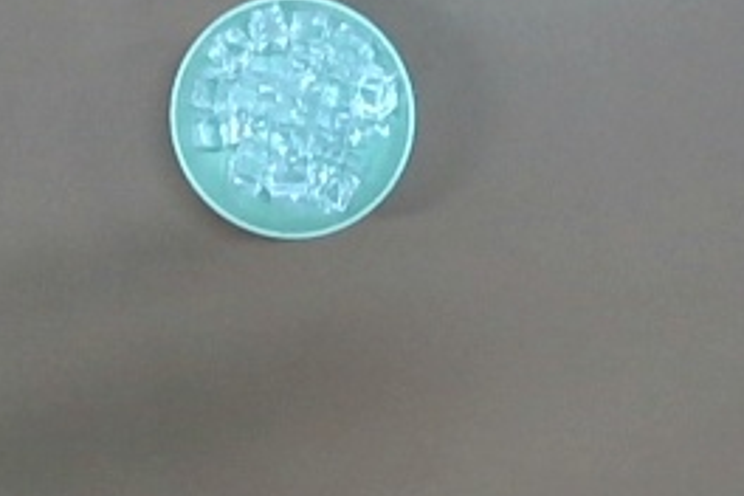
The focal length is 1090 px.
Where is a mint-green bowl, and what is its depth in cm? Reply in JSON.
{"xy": [266, 218], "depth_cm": 61.4}
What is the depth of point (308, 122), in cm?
61.9
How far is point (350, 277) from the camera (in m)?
0.660
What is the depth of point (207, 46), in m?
0.605
